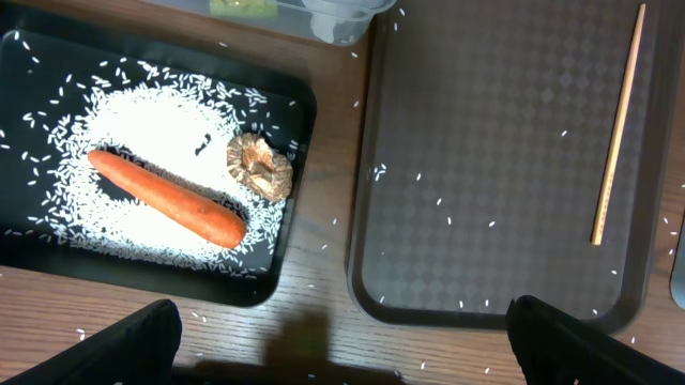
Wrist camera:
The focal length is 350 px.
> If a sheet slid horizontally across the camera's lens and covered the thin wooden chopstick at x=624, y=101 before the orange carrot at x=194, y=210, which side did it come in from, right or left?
right
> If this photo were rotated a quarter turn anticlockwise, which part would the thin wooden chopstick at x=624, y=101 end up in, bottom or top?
top
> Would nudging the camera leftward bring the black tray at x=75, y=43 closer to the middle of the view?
yes
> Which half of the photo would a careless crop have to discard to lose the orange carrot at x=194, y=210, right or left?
left
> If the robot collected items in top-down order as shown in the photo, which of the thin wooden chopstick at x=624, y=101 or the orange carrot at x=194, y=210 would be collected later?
the orange carrot
